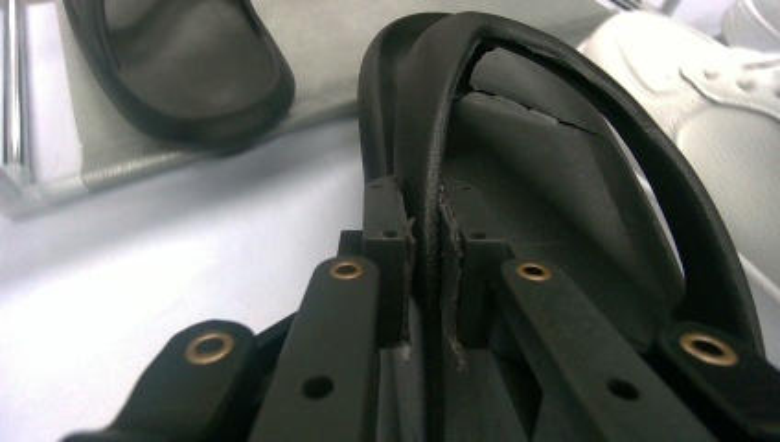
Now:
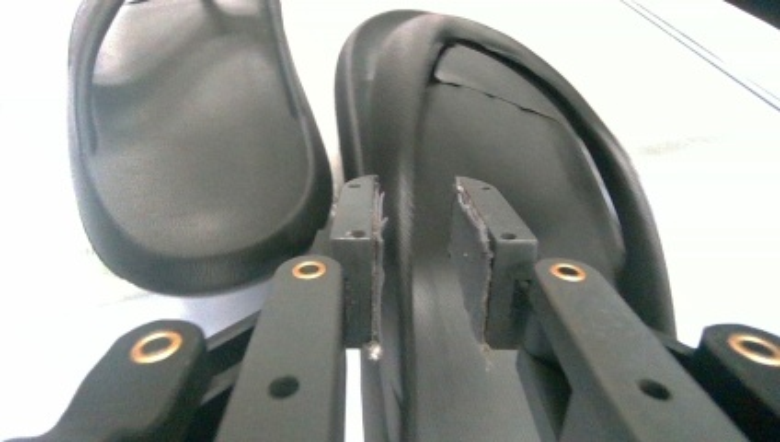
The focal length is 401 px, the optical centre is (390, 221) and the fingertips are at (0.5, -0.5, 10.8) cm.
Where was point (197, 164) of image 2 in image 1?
[195, 71]
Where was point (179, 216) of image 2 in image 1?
[191, 99]
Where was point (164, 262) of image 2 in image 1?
[189, 123]
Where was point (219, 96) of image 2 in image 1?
[198, 29]
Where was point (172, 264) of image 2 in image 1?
[194, 124]
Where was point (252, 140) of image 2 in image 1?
[230, 53]
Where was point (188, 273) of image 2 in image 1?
[204, 130]
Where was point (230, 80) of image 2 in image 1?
[203, 17]
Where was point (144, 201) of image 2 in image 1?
[165, 94]
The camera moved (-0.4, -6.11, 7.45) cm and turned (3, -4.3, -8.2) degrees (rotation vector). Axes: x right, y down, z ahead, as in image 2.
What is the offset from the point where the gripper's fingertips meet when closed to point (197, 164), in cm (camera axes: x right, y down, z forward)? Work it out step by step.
Same point in image 1: (195, 71)
Lens distortion: small
Corrected for the turn = (195, 71) rotated by (-3, 4.3, 8.2) degrees = (255, 76)
Shift in y = 76 - 164 = -88 px
Pixels from centre = 76 - 221 = -145 px
Depth = (focal length * move down - pixels from centre * move ahead) / shift = (401 * (-6.11) - (-145) * 7.45) / (-88) = (-2450.11 - (-1080.25)) / (-88) = -1369.86 / (-88) = 15.6 cm
Right of the camera = (x - centre x) * depth / focal length = (197 - 390) * 15.6 / 401 = -7.5 cm
Down from the camera = (y - centre y) * depth / focal length = (164 - 221) * 15.6 / 401 = -2.2 cm
Offset = (right, down, depth) - fingertips = (-7.5, -2.2, 15.6) - (0.5, -0.5, 10.8) = (-8.0, -1.7, 4.8) cm
Would the fingertips close on that exact spot? no
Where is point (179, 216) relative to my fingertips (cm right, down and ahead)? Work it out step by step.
Same point in image 1: (191, 99)
Lens distortion: small
Corrected for the turn = (191, 99) rotated by (-3, 4.3, 8.2) degrees = (247, 101)
Shift in y = 101 - 216 = -115 px
Pixels from centre = 101 - 221 = -120 px
Depth = (focal length * move down - pixels from centre * move ahead) / shift = (401 * (-6.11) - (-120) * 7.45) / (-115) = (-2450.11 - (-894)) / (-115) = -1556.11 / (-115) = 13.5 cm
Right of the camera = (x - centre x) * depth / focal length = (179 - 390) * 13.5 / 401 = -7.1 cm
Down from the camera = (y - centre y) * depth / focal length = (216 - 221) * 13.5 / 401 = -0.2 cm
Offset = (right, down, depth) - fingertips = (-7.1, -0.2, 13.5) - (0.5, -0.5, 10.8) = (-7.6, 0.3, 2.7) cm
Would the fingertips close on that exact spot? no
